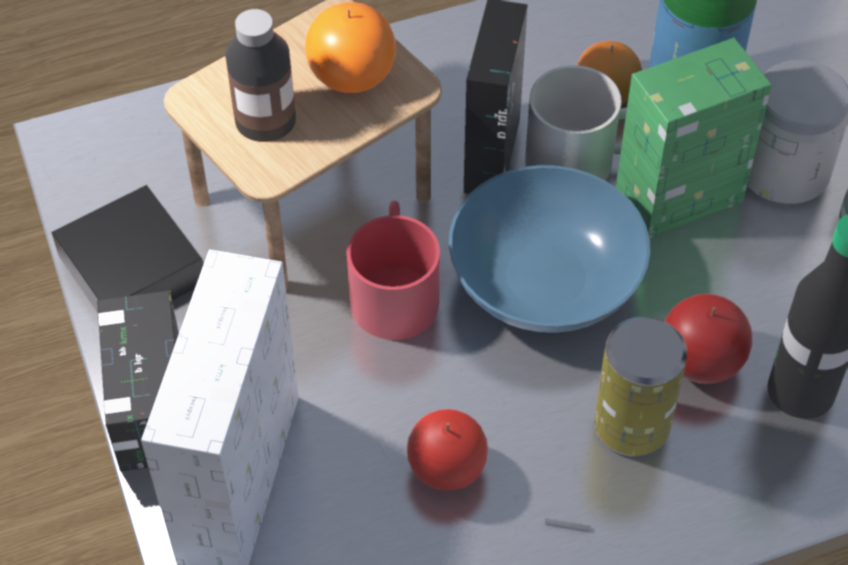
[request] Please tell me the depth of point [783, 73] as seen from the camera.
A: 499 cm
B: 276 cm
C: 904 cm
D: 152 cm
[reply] D
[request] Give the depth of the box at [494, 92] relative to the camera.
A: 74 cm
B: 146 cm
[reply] B
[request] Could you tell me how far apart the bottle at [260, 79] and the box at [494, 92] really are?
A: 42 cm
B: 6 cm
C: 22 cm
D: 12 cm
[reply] C
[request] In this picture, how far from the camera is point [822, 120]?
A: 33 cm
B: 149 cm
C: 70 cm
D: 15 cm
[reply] B
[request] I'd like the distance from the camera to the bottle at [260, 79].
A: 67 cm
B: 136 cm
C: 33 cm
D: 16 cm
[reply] B
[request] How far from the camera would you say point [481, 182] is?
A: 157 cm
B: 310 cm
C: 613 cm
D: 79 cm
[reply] A
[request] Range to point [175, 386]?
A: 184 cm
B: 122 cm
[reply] B
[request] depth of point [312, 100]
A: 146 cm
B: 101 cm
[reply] A
